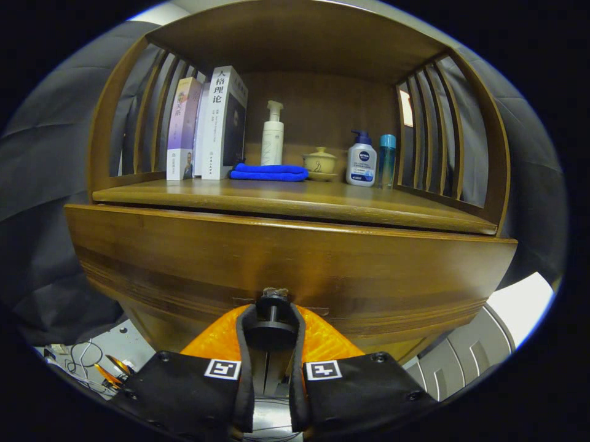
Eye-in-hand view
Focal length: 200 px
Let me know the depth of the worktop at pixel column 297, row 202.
16.0 centimetres

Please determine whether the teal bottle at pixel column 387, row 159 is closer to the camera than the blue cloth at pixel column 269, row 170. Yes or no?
No

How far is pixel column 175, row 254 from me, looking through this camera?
14.3 centimetres

